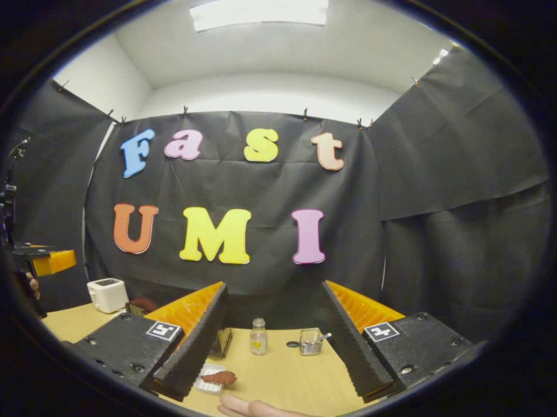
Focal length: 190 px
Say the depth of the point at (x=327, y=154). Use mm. 1046 mm or so.
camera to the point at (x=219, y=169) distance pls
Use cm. Approximately 97 cm.
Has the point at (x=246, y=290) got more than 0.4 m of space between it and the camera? yes
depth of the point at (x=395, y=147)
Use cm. 85 cm, roughly.
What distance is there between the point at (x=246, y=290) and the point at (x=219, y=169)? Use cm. It's about 74 cm.
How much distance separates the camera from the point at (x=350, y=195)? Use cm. It's roughly 101 cm from the lens.
